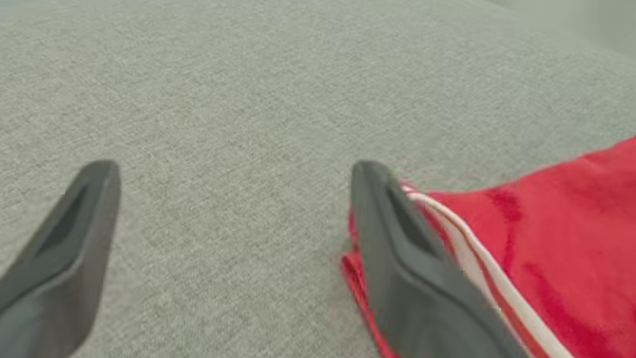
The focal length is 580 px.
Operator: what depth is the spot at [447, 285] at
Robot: About 8.4 centimetres.
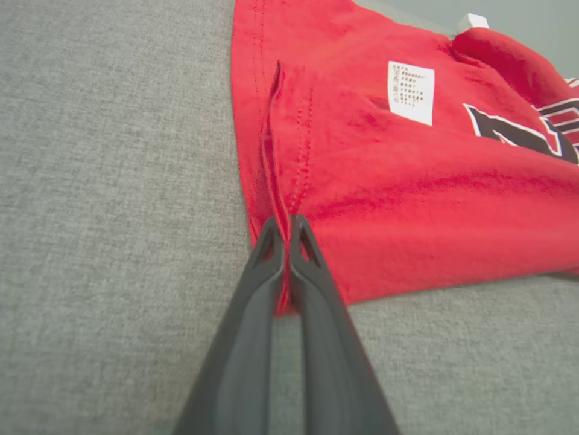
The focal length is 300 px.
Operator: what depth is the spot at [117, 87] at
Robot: About 12.2 centimetres.
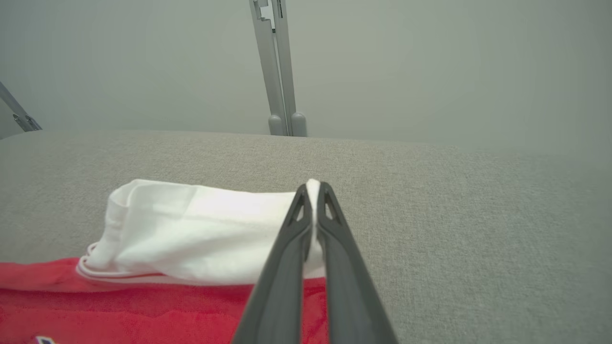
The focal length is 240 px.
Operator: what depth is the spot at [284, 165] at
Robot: About 29.2 centimetres.
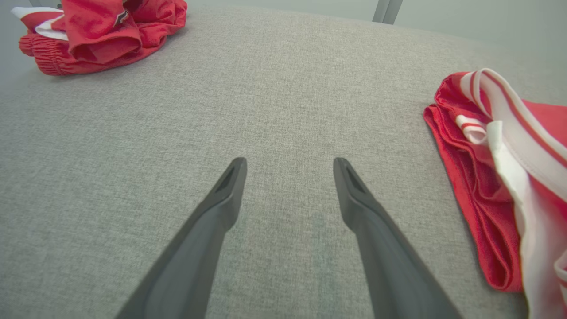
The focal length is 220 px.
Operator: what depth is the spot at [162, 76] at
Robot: About 20.8 centimetres.
